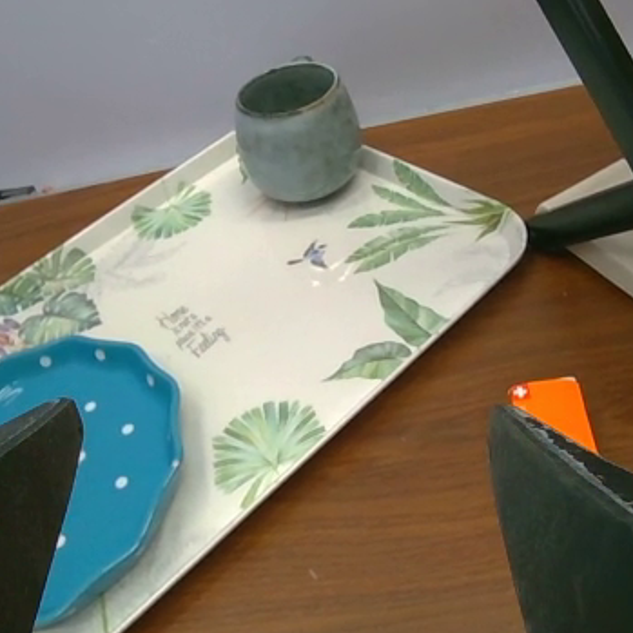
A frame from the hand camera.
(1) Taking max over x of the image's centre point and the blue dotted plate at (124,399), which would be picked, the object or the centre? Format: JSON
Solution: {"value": "the centre"}
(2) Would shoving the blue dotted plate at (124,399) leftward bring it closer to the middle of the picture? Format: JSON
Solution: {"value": "no"}
